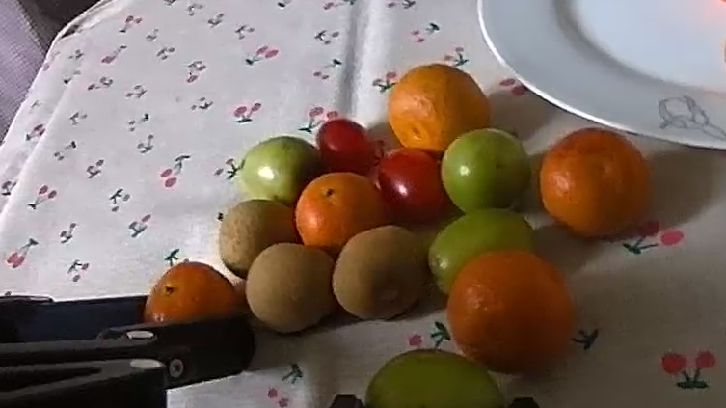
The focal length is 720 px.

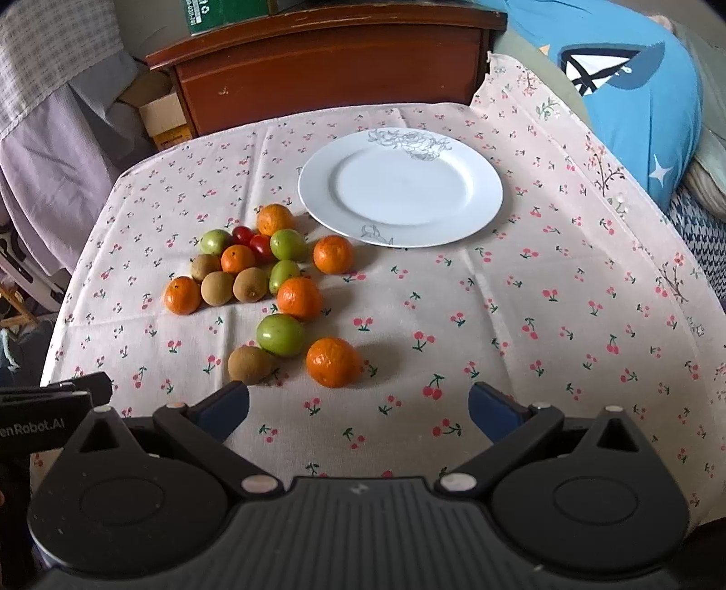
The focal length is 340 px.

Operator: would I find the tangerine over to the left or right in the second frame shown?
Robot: left
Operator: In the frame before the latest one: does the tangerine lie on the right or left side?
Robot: right
